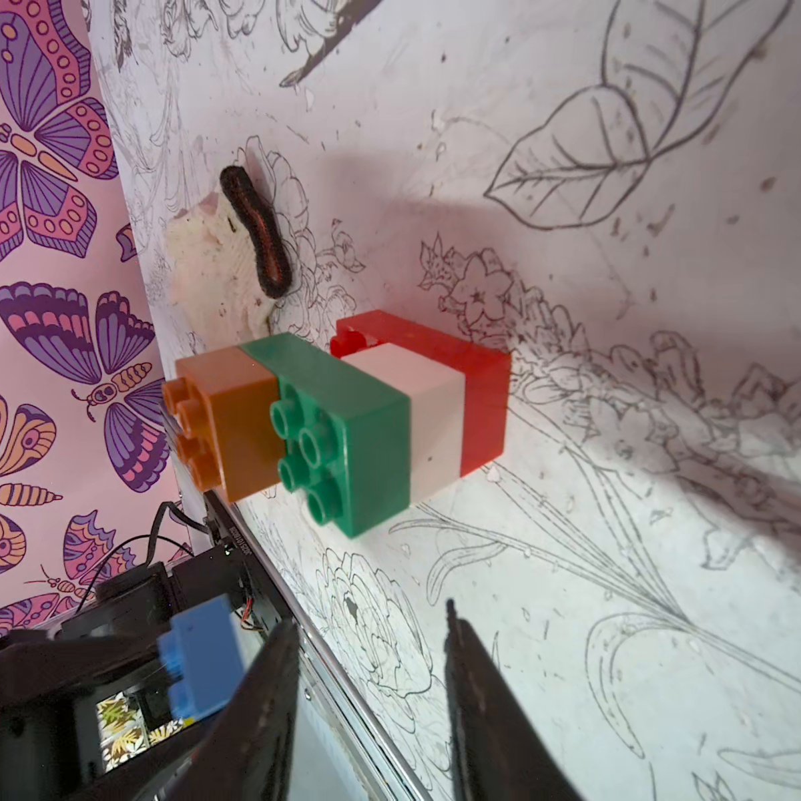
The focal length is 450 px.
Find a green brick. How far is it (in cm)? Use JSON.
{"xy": [342, 418], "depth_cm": 9.9}
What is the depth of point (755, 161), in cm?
7.6
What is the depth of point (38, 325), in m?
0.547
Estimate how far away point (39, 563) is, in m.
0.642
